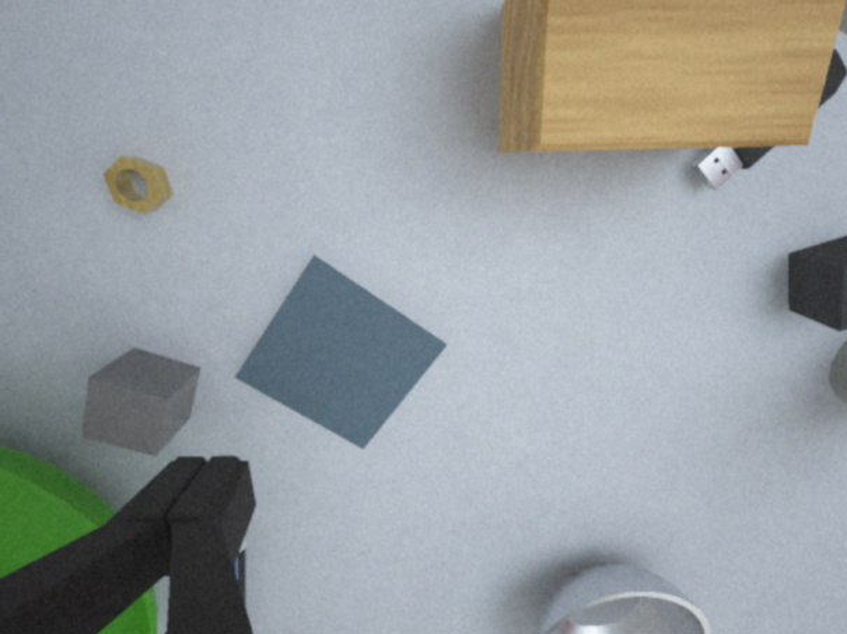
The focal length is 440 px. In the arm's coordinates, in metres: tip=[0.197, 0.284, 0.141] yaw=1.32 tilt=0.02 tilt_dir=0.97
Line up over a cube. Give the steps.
Cube: at (139, 400)
Going straight down, the gripper lands at: (310, 334)
Offset right in the image ≈ -0.057 m
Offset up in the image ≈ -0.016 m
Image right, in the arm's axes = (cos(yaw), sin(yaw)) = (cos(1.32), sin(1.32)) = (0.248, 0.969)
Image up, in the arm's axes = (-sin(yaw), cos(yaw)) = (-0.969, 0.248)
Move = offset right × image right + offset up × image up = -0.057 × (0.248, 0.969) + (-0.016) × (-0.969, 0.248) = (0.001, -0.059) m
Target = tip + move = (0.197, 0.284) + (0.001, -0.059) = (0.198, 0.225) m
Distance to move = √(0.001² + (-0.059)²) = 0.059 m
Lined up before moving (within 0.02 m)? 0.059 ≥ 0.02, so no
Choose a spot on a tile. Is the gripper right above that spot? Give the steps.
Tile: at (339, 354)
Going straight down, the gripper lands at: (310, 334)
Offset right in the image ≈ 0.012 m
Offset up in the image ≈ -0.009 m
Image right, in the arm's axes = (cos(yaw), sin(yaw)) = (cos(1.32), sin(1.32)) = (0.248, 0.969)
Image up, in the arm's axes = (-sin(yaw), cos(yaw)) = (-0.969, 0.248)
Move = offset right × image right + offset up × image up = 0.012 × (0.248, 0.969) + (-0.009) × (-0.969, 0.248) = (0.012, 0.009) m
Target = tip + move = (0.197, 0.284) + (0.012, 0.009) = (0.209, 0.293) m
Distance to move = √(0.012² + 0.009²) = 0.015 m
Lined up (within 0.02 m)? 0.015 < 0.02, so yes
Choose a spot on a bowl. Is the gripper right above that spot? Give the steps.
Bowl: at (619, 624)
Going straight down, the gripper lands at: (310, 334)
Offset right in the image ≈ 0.155 m
Offset up in the image ≈ -0.178 m
Image right, in the arm's axes = (cos(yaw), sin(yaw)) = (cos(1.32), sin(1.32)) = (0.248, 0.969)
Image up, in the arm's axes = (-sin(yaw), cos(yaw)) = (-0.969, 0.248)
Move = offset right × image right + offset up × image up = 0.155 × (0.248, 0.969) + (-0.178) × (-0.969, 0.248) = (0.211, 0.106) m
Target = tip + move = (0.197, 0.284) + (0.211, 0.106) = (0.408, 0.390) m
Distance to move = √(0.211² + 0.106²) = 0.236 m
Lined up (within 0.02 m)? 0.236 ≥ 0.02, so no
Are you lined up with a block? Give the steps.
Block: at (662, 73)
Going straight down, the gripper lands at: (310, 334)
Offset right in the image ≈ 0.102 m
Offset up in the image ≈ 0.085 m
Image right, in the arm's axes = (cos(yaw), sin(yaw)) = (cos(1.32), sin(1.32)) = (0.248, 0.969)
Image up, in the arm's axes = (-sin(yaw), cos(yaw)) = (-0.969, 0.248)
Move = offset right × image right + offset up × image up = 0.102 × (0.248, 0.969) + 0.085 × (-0.969, 0.248) = (-0.057, 0.120) m
Target = tip + move = (0.197, 0.284) + (-0.057, 0.120) = (0.140, 0.404) m
Distance to move = √((-0.057)² + 0.120²) = 0.133 m
Lined up (within 0.02 m)? 0.133 ≥ 0.02, so no
